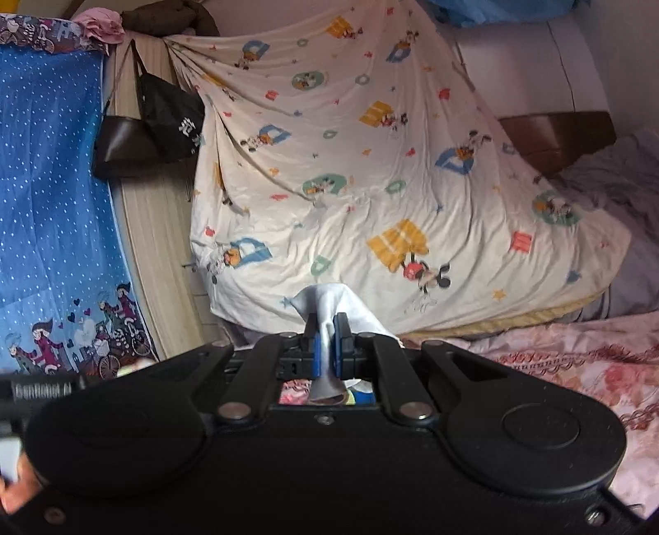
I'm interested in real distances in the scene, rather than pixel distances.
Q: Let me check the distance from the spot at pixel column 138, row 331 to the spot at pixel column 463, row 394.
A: About 115.8 cm.
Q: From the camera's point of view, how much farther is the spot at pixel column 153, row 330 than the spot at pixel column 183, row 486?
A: About 95.4 cm.
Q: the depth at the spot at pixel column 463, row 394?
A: About 6.3 cm.
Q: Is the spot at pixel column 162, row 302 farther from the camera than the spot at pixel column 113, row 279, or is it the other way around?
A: The spot at pixel column 162, row 302.
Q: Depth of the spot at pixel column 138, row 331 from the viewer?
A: About 93.3 cm.
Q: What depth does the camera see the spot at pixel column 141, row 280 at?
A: About 96.2 cm.
